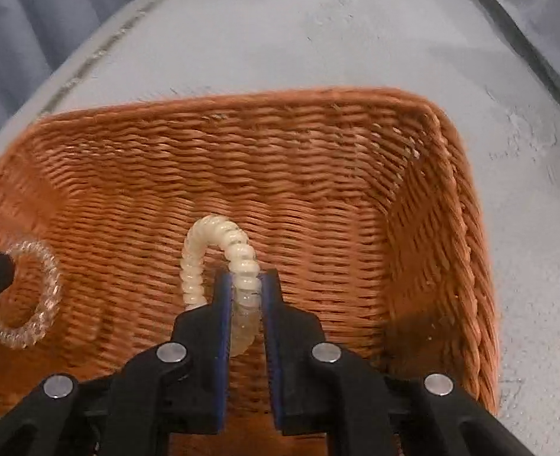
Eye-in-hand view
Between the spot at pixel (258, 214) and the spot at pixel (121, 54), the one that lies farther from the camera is the spot at pixel (121, 54).
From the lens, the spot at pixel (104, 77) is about 403 millimetres away.
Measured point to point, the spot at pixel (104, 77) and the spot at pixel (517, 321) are 494 millimetres apart.
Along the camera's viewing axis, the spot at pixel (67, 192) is 247 millimetres out.
